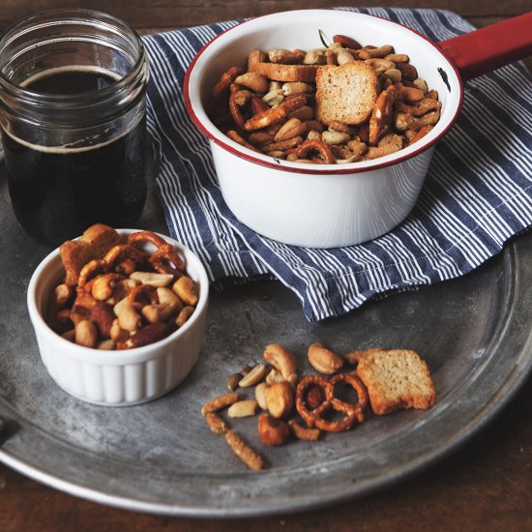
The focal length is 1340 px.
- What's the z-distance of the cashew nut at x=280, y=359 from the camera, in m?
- Approximately 0.69 metres.
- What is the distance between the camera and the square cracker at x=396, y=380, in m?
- Somewhere near 0.68 metres.
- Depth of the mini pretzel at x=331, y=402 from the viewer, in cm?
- Maybe 67 centimetres.
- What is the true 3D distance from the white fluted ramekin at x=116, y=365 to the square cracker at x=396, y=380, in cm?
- Approximately 14 centimetres.
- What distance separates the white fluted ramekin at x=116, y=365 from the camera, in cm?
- It's about 65 centimetres away.
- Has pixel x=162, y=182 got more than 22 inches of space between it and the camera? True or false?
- true
